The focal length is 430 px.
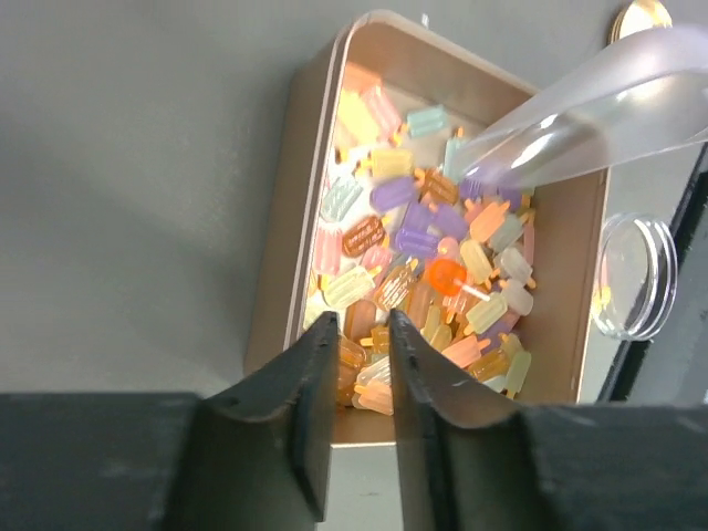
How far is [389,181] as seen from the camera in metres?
0.247

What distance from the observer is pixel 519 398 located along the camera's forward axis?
28.2 centimetres

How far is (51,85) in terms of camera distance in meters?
0.171

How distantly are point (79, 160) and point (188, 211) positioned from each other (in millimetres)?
47

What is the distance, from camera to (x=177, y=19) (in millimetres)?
191

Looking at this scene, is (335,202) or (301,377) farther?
(335,202)

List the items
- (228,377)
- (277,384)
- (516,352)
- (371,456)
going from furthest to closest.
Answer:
(516,352) > (371,456) > (228,377) > (277,384)

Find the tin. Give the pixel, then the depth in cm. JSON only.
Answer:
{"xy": [289, 221], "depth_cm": 18.7}

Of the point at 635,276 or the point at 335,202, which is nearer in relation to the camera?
the point at 335,202

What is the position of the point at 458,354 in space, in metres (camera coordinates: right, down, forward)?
(0.059, 0.053, 0.259)

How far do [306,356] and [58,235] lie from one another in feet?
0.448

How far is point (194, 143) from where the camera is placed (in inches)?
7.77

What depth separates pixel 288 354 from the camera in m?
0.103

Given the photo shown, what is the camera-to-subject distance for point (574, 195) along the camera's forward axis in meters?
0.276

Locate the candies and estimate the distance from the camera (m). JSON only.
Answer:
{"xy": [430, 266], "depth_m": 0.259}

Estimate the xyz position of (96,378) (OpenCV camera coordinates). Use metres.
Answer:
(-0.113, 0.048, 0.183)

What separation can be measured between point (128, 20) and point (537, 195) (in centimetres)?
26.0

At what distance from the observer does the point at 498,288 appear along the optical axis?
27.6 centimetres

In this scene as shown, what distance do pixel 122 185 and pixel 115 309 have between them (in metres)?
0.054
